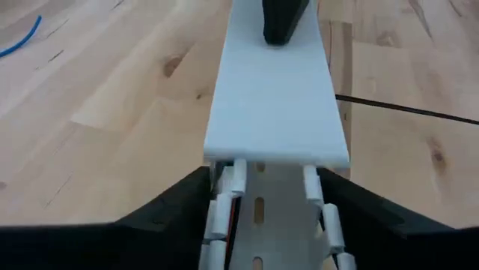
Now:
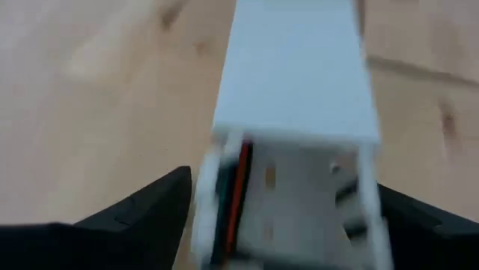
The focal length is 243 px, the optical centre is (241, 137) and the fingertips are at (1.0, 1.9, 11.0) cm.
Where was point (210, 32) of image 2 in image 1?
[208, 78]
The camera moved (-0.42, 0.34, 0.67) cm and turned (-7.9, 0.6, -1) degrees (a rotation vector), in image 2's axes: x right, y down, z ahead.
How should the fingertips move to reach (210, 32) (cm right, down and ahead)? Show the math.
Same point in image 1: (208, 78)
Lens distortion: small
With the camera's turn undone = (208, 78) rotated by (7.9, -0.6, 1) degrees = (205, 40)
Disparity in y = 40 − 32 = 8 px, too small to triangulate
Estimated depth ≈ 16.9 cm
Right of the camera = (x − centre x) × depth / focal length = (210 − 241) × 16.9 / 243 = -2.2 cm
Down from the camera = (y − centre y) × depth / focal length = (32 − 137) × 16.9 / 243 = -7.3 cm
From the fingertips = (right, down, depth) − fingertips = (-2.2, -7.3, 16.9) − (1.0, 1.9, 11.0) = (-3.2, -9.2, 5.9) cm
Between the fingers? no
